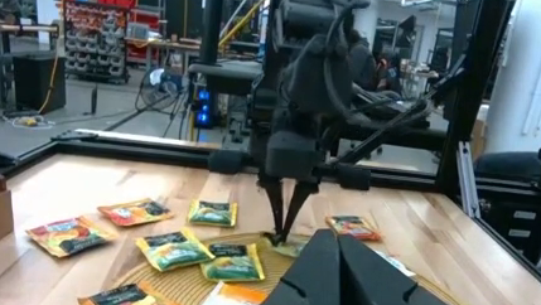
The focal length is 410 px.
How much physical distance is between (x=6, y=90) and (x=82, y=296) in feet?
14.163

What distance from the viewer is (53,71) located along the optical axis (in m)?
3.964

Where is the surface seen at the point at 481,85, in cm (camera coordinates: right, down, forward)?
(37.7, -12.1, 71.0)

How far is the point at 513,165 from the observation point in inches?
37.67

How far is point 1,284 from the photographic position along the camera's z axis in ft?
1.277

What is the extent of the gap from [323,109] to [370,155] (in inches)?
19.84

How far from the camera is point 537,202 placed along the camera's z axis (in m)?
0.788

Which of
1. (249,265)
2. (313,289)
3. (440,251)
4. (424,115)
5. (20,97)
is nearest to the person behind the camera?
(313,289)

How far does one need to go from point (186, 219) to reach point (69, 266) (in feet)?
0.561

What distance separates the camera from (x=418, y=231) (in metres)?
0.594

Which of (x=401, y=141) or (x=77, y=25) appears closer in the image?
(x=401, y=141)

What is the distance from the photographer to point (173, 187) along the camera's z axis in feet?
2.212

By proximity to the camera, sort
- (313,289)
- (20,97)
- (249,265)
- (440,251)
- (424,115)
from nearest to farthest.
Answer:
1. (313,289)
2. (249,265)
3. (440,251)
4. (424,115)
5. (20,97)

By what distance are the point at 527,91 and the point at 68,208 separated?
3.771 meters

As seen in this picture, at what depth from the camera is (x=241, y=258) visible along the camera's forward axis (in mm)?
455

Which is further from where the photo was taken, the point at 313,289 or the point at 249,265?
the point at 249,265

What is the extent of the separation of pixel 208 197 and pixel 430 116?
46.5 centimetres

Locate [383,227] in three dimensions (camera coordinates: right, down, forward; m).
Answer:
(0.172, 0.113, 0.599)

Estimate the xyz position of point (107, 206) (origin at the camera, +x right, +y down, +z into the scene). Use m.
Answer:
(-0.223, 0.075, 0.577)

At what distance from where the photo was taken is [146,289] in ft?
1.234

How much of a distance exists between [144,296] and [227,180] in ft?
1.228

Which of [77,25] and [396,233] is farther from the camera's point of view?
[77,25]

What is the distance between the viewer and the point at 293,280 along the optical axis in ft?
0.247
